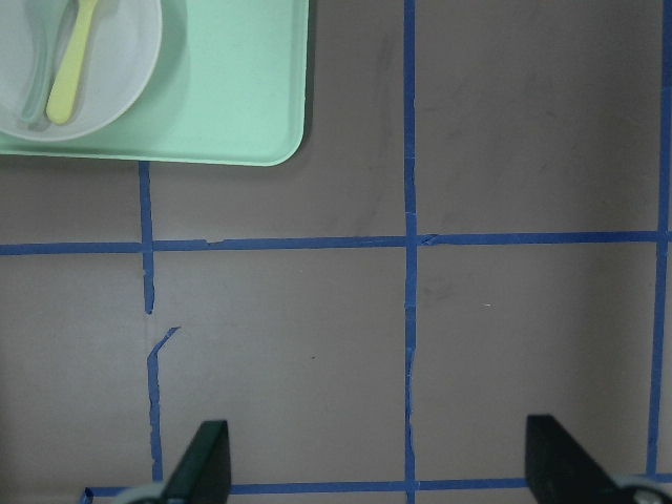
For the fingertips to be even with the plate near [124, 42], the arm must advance 29.3 centimeters.
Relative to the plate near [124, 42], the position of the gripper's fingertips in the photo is lower.
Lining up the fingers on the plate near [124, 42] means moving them 20.4 centimeters left and 21.6 centimeters up.
